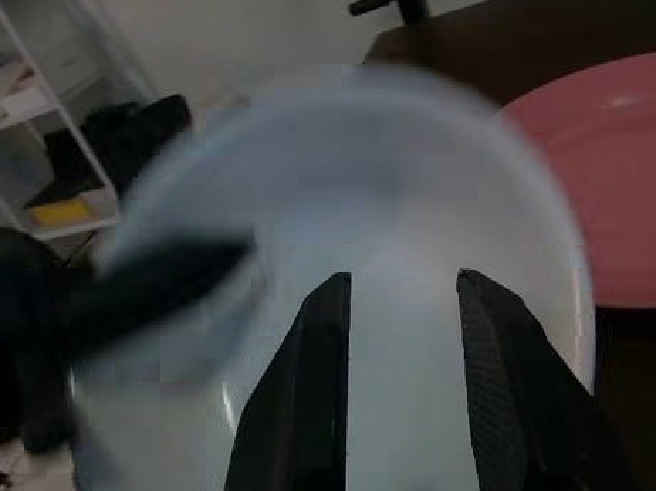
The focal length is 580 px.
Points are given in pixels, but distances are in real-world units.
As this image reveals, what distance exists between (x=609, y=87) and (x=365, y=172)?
0.722ft

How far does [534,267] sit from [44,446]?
144mm

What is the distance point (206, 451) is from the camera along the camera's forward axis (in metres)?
0.182

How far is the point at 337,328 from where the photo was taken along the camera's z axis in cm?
8.6

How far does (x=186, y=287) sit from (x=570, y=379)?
5.00 inches

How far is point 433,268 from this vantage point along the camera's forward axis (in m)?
0.159

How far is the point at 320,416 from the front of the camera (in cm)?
7.2

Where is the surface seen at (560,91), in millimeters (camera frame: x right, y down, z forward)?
(136, -90, 329)

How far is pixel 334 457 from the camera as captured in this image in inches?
2.67

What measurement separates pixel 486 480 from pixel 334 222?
111 millimetres

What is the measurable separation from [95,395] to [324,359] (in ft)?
0.394

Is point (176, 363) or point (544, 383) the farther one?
point (176, 363)

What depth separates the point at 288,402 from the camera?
0.241 ft

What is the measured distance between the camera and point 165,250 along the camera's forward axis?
0.594 ft

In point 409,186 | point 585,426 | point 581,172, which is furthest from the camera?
point 581,172

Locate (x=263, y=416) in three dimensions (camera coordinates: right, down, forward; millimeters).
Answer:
(-8, 22, 74)

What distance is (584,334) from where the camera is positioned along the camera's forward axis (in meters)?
0.122

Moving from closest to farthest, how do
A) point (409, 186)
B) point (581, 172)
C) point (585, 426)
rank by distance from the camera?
1. point (585, 426)
2. point (409, 186)
3. point (581, 172)

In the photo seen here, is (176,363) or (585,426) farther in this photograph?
(176,363)

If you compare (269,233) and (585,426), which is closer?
(585,426)

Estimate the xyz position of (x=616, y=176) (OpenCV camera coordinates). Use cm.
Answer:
(13.9, -3.3, 27.0)

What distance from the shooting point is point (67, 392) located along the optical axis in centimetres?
17.0

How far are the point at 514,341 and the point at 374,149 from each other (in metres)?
0.091
